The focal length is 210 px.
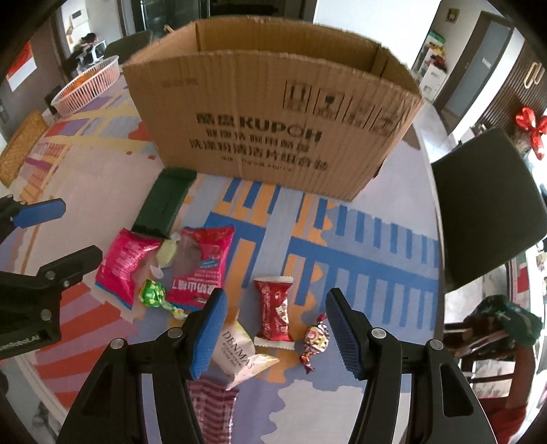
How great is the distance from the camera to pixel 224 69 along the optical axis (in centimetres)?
10.2

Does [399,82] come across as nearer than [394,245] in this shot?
Yes

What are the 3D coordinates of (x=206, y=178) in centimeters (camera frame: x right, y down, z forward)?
(-8.1, -6.6, 22.8)

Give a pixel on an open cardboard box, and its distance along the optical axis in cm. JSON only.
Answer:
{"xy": [267, 116], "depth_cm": 13.8}

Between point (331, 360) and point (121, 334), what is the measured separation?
20.8 cm

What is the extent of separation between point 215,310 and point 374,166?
165 millimetres

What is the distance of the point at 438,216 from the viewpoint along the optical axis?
0.785 ft

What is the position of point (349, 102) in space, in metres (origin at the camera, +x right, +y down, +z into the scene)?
(0.048, -0.087, 0.112)

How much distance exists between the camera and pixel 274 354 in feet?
0.538

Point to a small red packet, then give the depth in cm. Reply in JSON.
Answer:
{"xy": [274, 314], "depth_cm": 16.1}

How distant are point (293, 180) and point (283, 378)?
192 mm

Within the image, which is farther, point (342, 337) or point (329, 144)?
point (329, 144)

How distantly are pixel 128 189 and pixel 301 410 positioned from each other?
312mm

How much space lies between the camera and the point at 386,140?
0.132 meters

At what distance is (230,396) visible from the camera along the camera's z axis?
0.140 m

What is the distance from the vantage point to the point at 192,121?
15.0 cm

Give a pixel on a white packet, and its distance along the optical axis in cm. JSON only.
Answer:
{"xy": [239, 352], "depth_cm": 13.9}

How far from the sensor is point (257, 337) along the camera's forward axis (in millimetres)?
157

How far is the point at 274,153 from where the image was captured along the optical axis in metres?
0.178

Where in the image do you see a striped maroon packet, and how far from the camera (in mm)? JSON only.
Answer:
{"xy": [212, 410], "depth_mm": 131}
